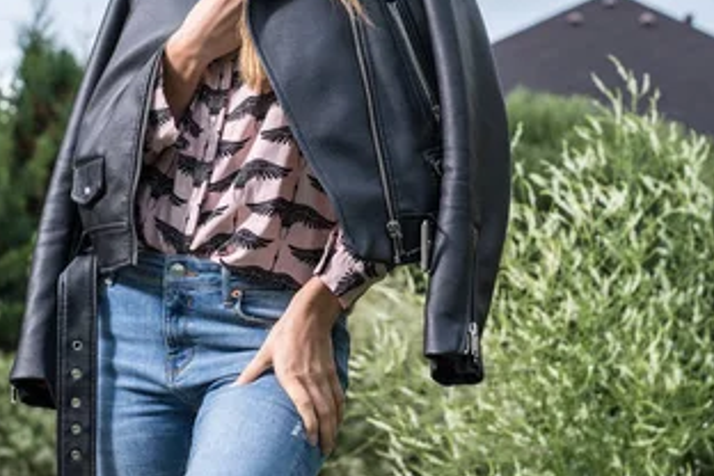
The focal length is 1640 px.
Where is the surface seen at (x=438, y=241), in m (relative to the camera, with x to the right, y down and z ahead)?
(0.09, 0.00, 1.92)

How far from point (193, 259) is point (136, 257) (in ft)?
0.28

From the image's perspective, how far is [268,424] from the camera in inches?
74.1

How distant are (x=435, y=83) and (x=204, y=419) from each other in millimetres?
495

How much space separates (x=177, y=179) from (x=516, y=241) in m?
2.67

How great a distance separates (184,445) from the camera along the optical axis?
207 cm

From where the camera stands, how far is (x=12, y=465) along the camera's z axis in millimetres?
8116

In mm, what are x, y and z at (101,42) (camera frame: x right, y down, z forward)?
(-365, -279, 2334)

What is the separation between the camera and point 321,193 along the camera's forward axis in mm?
2019

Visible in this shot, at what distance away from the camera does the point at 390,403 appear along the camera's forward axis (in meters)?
5.00

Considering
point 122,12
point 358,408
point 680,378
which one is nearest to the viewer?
point 122,12

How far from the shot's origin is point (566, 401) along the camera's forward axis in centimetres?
427

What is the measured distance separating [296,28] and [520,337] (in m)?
2.52

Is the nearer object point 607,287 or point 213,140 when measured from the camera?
point 213,140

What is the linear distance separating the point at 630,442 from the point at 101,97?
2350mm

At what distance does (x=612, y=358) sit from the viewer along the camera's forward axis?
4.23 metres

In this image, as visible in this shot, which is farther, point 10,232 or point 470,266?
point 10,232

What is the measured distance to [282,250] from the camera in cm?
200

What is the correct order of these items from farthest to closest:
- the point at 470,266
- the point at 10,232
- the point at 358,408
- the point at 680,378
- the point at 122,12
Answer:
the point at 10,232 > the point at 358,408 > the point at 680,378 > the point at 122,12 > the point at 470,266

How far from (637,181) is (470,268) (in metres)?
2.89

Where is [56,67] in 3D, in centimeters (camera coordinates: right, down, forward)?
(-178, -101, 965)

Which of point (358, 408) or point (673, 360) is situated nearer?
point (673, 360)

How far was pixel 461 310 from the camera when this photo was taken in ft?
6.25
